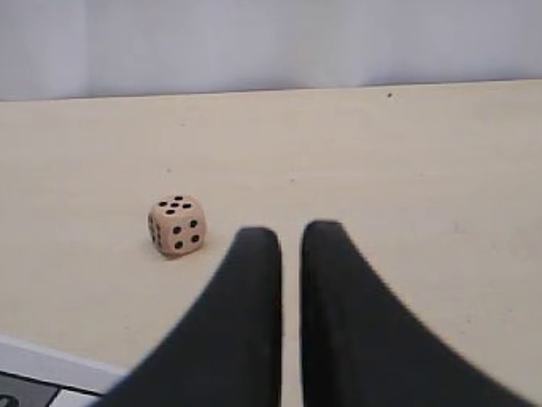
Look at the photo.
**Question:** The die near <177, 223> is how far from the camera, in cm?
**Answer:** 48.8 cm, roughly.

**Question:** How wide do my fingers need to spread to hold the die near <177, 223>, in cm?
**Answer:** My estimate is 3.6 cm.

